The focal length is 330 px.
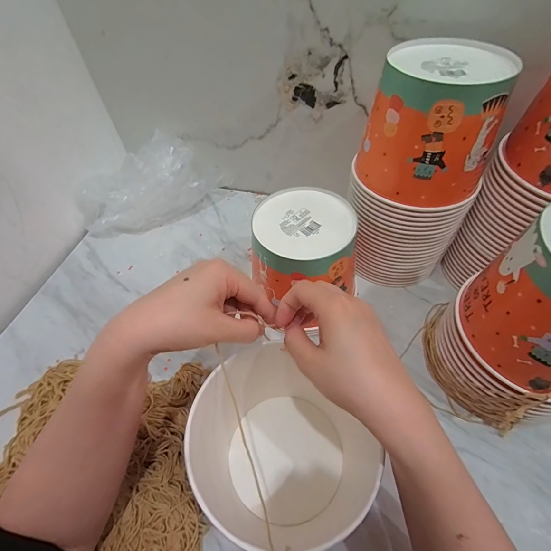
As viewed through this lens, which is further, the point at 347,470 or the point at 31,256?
the point at 31,256

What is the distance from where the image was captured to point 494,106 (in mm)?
318

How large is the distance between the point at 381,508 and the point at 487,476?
12.6 cm

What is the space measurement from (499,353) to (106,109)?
2.268 feet

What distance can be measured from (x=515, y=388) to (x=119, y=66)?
70.5cm

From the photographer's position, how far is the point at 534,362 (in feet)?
0.974

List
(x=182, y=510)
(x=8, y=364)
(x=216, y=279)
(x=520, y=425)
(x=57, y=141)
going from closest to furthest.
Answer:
(x=216, y=279) < (x=182, y=510) < (x=520, y=425) < (x=8, y=364) < (x=57, y=141)

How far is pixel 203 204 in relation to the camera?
0.655 m

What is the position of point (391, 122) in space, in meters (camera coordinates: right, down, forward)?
(0.125, -0.166, 0.354)

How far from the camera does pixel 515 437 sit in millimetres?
377

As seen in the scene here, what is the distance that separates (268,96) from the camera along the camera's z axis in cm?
51.4

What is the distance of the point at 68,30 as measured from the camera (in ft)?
1.651

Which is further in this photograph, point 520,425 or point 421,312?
point 421,312

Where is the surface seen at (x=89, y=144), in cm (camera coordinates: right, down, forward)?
(-32.7, -23.0, 57.4)

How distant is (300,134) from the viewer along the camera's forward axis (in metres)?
0.549

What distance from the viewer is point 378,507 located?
348mm

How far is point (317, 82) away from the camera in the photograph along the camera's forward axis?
0.478 metres

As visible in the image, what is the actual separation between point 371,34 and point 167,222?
1.446 ft

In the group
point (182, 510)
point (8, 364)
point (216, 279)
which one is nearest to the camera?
point (216, 279)

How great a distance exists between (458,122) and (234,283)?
270 millimetres

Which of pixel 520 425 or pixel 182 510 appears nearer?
pixel 182 510

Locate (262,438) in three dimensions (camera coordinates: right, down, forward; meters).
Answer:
(-0.015, 0.193, 0.388)

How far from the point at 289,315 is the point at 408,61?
30.6 cm
